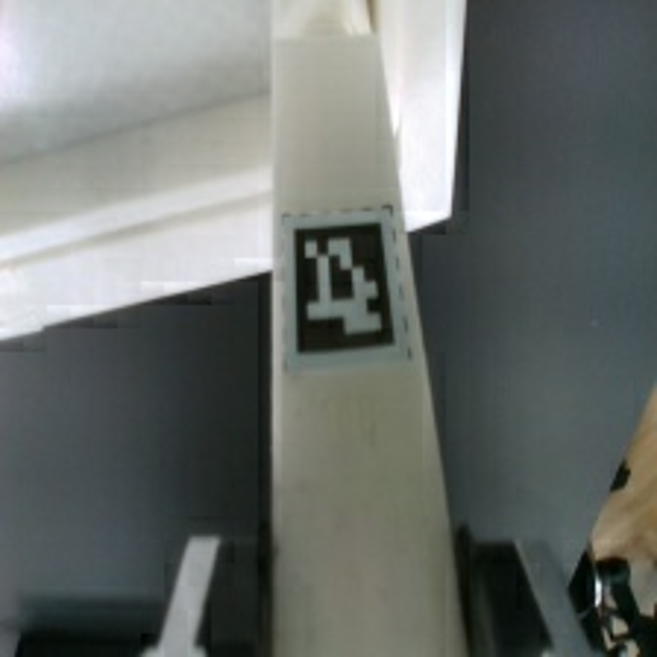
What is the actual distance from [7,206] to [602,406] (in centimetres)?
34.2

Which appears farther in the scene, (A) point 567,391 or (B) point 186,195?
(A) point 567,391

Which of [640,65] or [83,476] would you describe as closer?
[640,65]

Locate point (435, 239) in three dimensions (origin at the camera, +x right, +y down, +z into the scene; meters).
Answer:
(0.051, -0.024, 0.232)

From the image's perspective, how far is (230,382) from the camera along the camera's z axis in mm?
269

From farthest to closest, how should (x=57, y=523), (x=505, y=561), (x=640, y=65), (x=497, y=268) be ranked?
(x=57, y=523), (x=497, y=268), (x=640, y=65), (x=505, y=561)

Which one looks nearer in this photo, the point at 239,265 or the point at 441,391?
the point at 239,265

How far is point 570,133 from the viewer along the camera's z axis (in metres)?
0.211

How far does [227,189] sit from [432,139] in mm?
77

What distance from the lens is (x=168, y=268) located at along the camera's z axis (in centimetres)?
18.6

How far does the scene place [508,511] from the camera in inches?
14.75

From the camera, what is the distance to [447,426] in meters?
0.311

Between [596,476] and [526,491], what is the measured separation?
0.177 feet

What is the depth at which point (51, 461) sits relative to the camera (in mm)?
288

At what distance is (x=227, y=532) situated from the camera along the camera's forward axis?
1.146ft

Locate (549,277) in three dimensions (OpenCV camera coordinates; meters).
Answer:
(0.118, -0.014, 0.253)

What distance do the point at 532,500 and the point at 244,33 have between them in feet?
1.004

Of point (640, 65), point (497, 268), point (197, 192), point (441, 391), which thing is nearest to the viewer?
point (197, 192)

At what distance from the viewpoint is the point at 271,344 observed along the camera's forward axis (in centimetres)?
25.9

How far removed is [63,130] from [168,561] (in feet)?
0.756

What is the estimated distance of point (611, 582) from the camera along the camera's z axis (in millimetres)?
518

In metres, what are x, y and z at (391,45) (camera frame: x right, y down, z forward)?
(0.019, -0.051, 0.153)

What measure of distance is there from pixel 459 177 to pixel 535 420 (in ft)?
0.488
